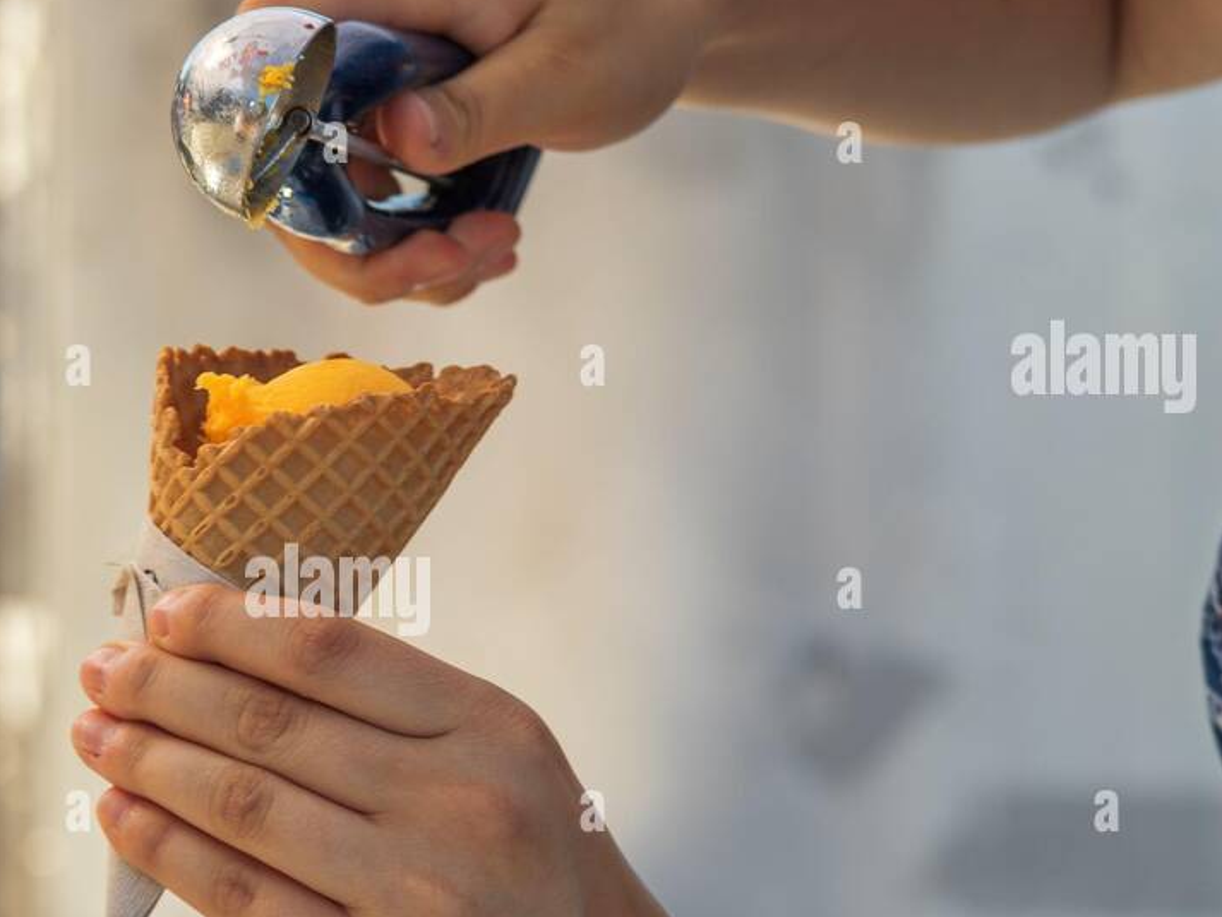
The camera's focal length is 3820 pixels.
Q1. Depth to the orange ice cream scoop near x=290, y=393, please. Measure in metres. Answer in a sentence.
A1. Relative to the camera, the orange ice cream scoop near x=290, y=393 sits at a depth of 0.999 m.

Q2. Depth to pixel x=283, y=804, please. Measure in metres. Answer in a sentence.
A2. Relative to the camera, pixel x=283, y=804 sits at a depth of 0.914 m.

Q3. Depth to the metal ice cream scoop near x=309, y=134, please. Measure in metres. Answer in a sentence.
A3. Relative to the camera, the metal ice cream scoop near x=309, y=134 sits at a depth of 0.990 m.

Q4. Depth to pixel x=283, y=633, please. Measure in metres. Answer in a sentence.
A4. Relative to the camera, pixel x=283, y=633 sits at a depth of 0.909 m.

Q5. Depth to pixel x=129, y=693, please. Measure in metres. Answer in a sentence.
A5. Relative to the camera, pixel x=129, y=693 sits at a depth of 0.930 m.

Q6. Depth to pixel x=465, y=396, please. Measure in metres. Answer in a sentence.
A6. Relative to the camera, pixel x=465, y=396 sits at a depth of 1.003 m.

